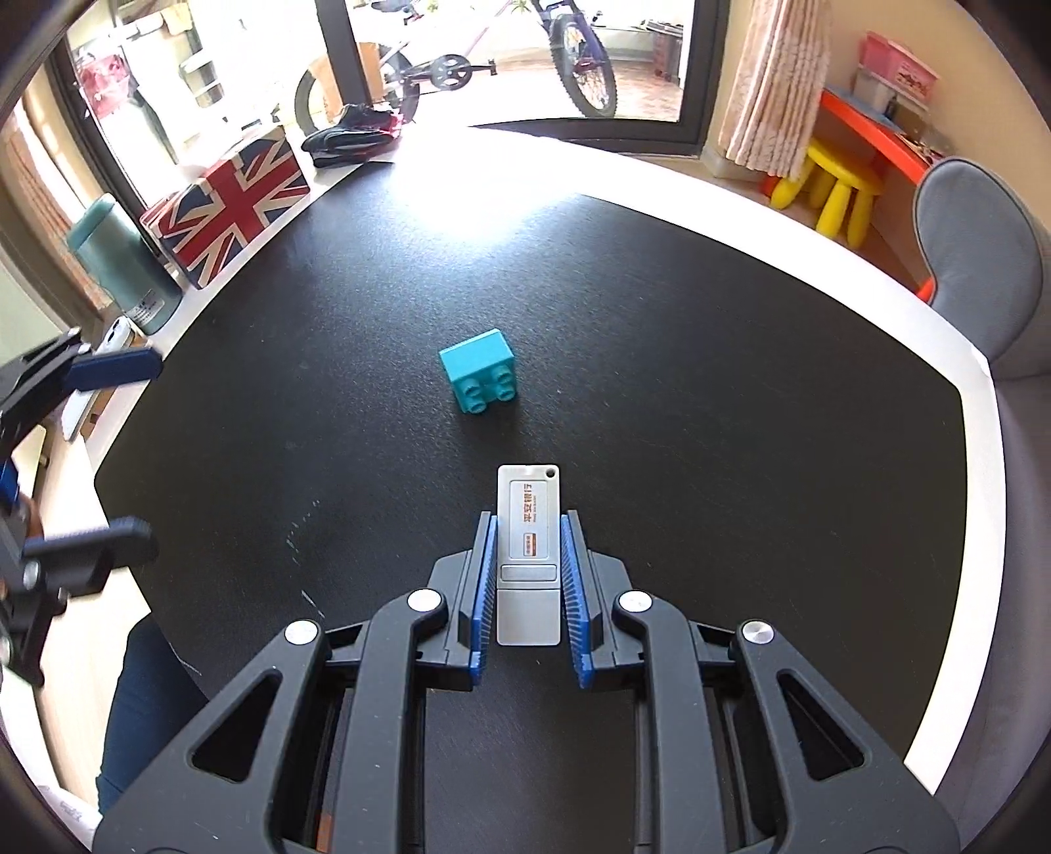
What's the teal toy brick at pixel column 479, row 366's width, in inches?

1.2 inches

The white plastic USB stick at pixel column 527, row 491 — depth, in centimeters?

12.3 centimeters

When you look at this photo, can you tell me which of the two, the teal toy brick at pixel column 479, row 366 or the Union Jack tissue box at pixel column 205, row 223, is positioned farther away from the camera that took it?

The Union Jack tissue box

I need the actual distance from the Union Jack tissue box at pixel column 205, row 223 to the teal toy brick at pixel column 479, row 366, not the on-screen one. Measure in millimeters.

336 millimeters

